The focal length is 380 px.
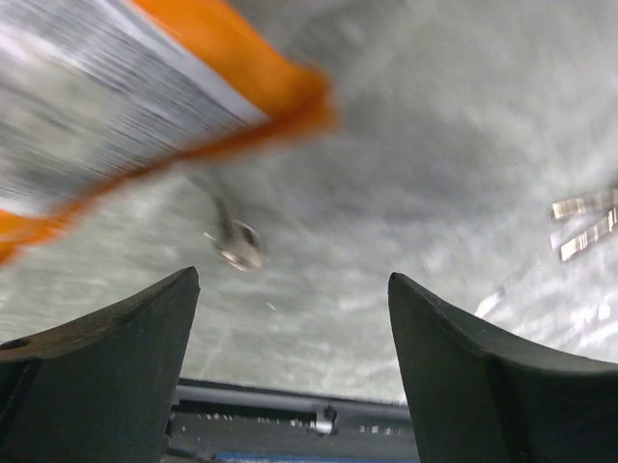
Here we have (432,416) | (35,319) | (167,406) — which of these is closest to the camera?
(432,416)

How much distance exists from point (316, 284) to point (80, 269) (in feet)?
0.369

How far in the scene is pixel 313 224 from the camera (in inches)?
6.75

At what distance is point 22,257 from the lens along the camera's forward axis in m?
0.166

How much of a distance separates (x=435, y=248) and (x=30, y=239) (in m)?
0.167

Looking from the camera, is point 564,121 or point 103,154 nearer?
point 103,154

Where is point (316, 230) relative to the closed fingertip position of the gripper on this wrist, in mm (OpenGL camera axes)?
(10, 19, -25)

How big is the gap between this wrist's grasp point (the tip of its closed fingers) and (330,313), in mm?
72

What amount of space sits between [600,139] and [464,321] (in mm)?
123

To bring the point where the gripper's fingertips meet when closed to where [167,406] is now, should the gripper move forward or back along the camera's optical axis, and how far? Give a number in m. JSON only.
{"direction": "back", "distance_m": 0.032}

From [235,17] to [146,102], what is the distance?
0.022m

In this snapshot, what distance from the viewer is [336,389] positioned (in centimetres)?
26.9

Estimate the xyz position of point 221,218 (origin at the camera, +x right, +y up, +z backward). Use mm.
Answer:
(-37, 7, -164)

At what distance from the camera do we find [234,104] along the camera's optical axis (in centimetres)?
7.5

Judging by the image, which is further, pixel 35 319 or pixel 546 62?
pixel 35 319

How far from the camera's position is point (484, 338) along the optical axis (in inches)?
3.26

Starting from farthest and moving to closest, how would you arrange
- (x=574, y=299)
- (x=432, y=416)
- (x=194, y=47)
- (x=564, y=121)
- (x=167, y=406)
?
1. (x=574, y=299)
2. (x=564, y=121)
3. (x=167, y=406)
4. (x=432, y=416)
5. (x=194, y=47)

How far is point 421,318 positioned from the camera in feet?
0.341

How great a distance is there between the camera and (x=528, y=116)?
14.8cm

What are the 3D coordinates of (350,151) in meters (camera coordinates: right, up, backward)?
(0.017, 0.033, -0.150)

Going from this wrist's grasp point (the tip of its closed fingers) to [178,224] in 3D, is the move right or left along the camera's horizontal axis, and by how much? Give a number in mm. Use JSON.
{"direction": "left", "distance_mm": 50}

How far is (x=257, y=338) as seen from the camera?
0.221 m

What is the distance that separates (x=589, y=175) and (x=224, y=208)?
16.5cm

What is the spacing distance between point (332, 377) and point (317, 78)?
220 mm

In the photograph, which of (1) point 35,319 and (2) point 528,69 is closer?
(2) point 528,69

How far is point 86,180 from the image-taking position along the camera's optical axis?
8.6 cm

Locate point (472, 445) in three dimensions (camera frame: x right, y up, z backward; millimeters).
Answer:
(33, -42, -74)
